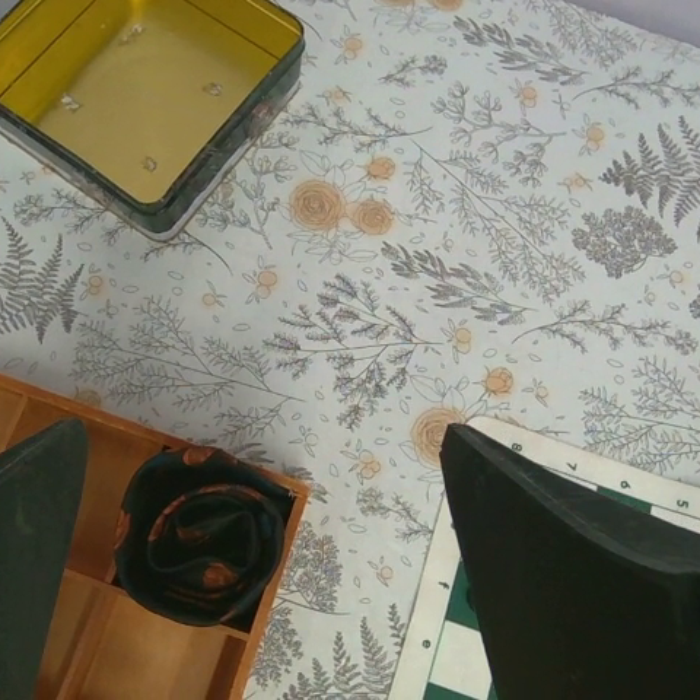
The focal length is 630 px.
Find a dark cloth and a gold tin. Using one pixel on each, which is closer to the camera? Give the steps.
Dark cloth: pixel (206, 511), depth ≈ 34.0 cm
Gold tin: pixel (133, 86), depth ≈ 46.3 cm
Depths: 34.0 < 46.3
Closer to the camera: dark cloth
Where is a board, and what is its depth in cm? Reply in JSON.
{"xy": [442, 664], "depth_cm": 37.6}
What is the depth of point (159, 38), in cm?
47.5
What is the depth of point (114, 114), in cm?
45.6
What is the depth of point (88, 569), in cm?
38.2
